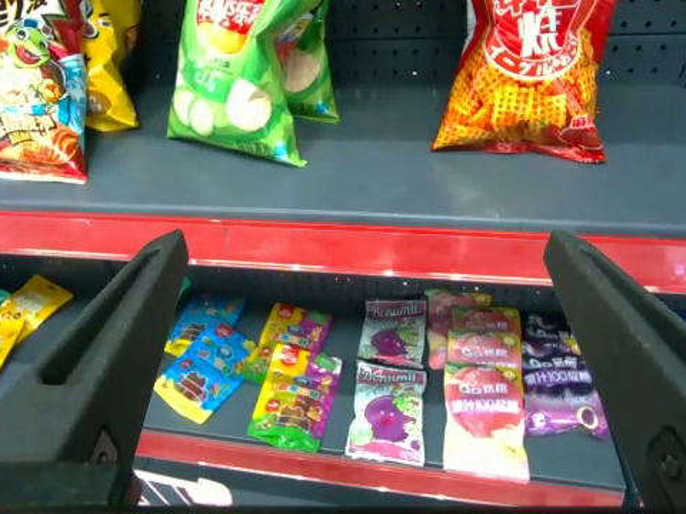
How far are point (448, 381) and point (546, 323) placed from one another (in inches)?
8.55

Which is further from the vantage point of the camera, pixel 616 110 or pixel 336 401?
pixel 336 401

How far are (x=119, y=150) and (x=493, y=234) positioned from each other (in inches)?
15.17

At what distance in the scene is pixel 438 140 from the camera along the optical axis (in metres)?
0.442

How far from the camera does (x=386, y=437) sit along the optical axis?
0.642 metres

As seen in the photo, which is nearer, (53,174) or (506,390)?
(53,174)

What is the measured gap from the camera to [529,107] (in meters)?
0.401

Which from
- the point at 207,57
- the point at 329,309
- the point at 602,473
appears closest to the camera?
the point at 207,57

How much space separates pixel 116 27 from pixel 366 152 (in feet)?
1.065

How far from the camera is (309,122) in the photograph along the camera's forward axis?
1.701ft

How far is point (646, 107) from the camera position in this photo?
0.513 metres

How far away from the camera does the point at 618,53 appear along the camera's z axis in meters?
0.546

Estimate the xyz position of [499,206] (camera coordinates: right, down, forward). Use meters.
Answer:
(0.121, -0.039, 0.368)

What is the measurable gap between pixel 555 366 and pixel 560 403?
0.200ft

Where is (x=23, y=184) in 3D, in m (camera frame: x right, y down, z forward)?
(-0.307, -0.069, 0.446)

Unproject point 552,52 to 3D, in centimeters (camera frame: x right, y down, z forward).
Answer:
(16.9, -16.6, 38.6)

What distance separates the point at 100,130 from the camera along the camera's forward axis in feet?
1.741

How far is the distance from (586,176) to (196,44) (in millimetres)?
364

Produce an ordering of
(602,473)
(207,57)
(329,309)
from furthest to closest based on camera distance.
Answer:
1. (329,309)
2. (602,473)
3. (207,57)

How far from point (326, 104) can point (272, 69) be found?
11.0 centimetres

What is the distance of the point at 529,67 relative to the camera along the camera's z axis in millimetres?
388

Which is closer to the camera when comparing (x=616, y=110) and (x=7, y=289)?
(x=616, y=110)

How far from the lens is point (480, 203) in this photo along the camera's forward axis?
1.224 ft
